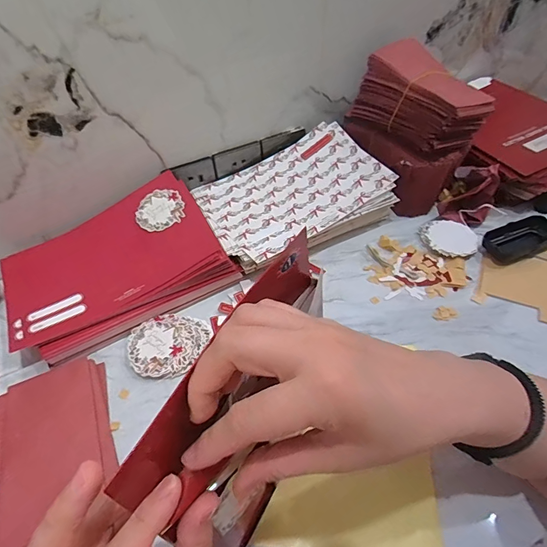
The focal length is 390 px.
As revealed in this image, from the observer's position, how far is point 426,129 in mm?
555

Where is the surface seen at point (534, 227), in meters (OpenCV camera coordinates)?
(0.382, -0.067, 0.575)

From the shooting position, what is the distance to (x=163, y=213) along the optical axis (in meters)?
0.56

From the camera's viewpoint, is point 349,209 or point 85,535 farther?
point 349,209

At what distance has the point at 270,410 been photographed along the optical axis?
17.9 centimetres

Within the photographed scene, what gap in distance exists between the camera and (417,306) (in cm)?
51.8

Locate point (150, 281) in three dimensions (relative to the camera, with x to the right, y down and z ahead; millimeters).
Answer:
(-160, 11, 511)

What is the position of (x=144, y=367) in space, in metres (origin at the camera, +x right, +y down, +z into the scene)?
(-0.151, 0.110, 0.463)

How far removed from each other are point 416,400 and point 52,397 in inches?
16.27

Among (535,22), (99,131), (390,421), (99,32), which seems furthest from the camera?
(535,22)

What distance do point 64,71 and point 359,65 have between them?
49.4cm

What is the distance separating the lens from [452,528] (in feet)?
1.14

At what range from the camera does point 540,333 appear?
476mm

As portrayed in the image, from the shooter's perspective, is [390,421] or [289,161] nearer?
[390,421]

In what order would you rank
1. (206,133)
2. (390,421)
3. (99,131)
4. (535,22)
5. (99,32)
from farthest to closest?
(535,22), (206,133), (99,131), (99,32), (390,421)

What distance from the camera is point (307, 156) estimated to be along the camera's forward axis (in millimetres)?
641

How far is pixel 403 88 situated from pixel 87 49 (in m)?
0.42

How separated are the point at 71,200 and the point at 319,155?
0.39m

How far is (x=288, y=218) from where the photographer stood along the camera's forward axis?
22.37 inches

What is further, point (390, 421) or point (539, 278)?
point (539, 278)

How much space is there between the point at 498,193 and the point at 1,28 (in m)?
0.68

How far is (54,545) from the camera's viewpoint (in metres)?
0.17

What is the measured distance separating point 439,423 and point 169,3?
52.8 centimetres
